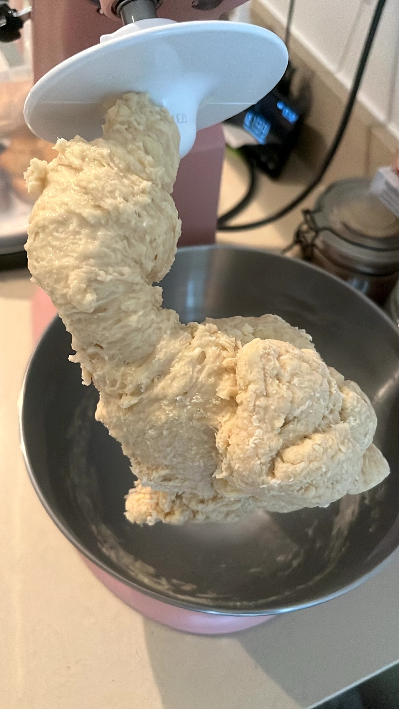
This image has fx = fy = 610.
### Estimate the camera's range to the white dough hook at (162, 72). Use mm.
Roughly 291 millimetres

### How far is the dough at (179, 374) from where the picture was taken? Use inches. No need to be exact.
Roughly 13 inches

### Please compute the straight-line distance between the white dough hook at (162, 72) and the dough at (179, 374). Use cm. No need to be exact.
Roughly 15 centimetres

